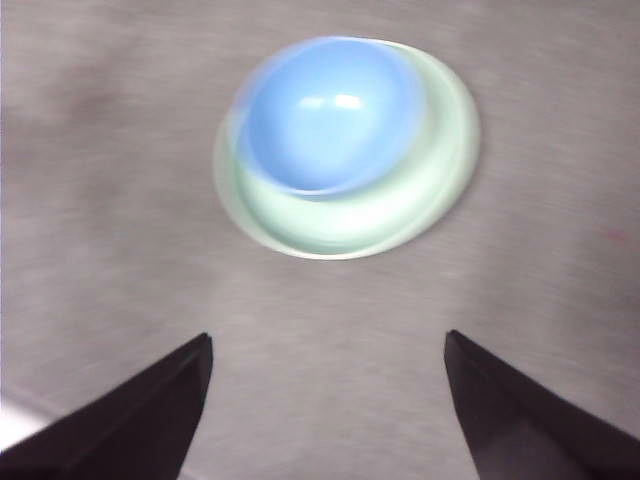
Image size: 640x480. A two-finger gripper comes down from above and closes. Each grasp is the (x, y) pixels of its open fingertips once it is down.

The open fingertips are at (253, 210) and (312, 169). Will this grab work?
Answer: Yes

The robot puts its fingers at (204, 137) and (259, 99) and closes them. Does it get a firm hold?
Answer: No

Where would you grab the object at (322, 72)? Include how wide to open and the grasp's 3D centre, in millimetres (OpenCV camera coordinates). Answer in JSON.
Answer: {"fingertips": [[361, 104], [421, 67]], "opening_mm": 57, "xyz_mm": [51, -123, 364]}

